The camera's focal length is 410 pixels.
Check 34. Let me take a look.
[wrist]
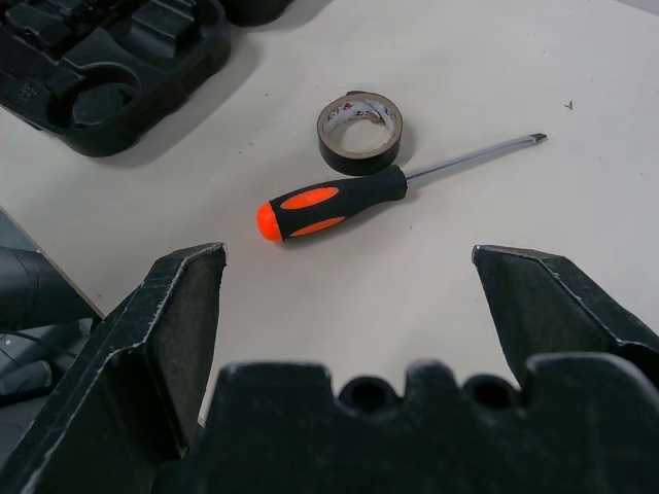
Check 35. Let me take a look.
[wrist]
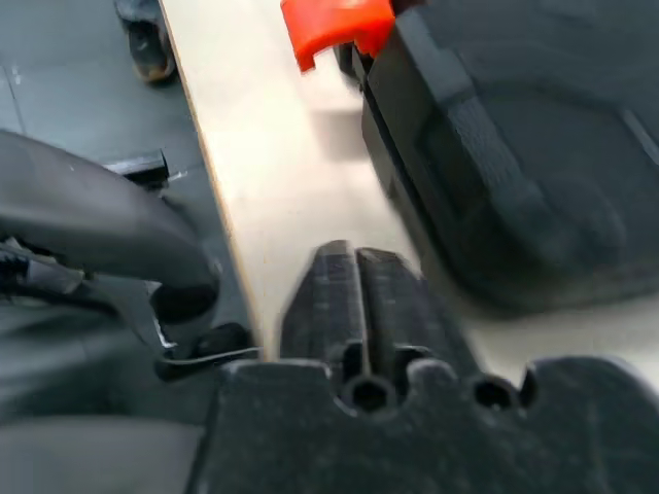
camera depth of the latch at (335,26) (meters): 0.133
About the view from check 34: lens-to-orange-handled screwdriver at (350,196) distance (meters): 0.225
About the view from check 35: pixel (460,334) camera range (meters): 0.074
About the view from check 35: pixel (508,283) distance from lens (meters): 0.121
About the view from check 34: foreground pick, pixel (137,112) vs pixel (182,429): pixel (182,429)
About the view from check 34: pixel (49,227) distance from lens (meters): 0.241
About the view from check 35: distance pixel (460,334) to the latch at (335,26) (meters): 0.108
